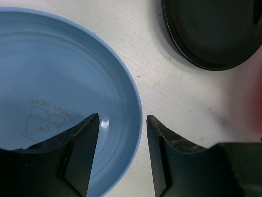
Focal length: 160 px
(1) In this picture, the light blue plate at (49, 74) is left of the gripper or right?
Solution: left
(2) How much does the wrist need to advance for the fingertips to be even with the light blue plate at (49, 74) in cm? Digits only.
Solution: 3.5
